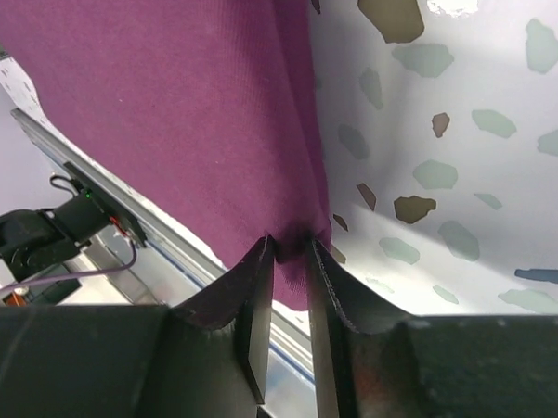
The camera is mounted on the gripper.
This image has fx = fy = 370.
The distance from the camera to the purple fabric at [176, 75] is fourteen centimetres.
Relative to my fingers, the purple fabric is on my left.
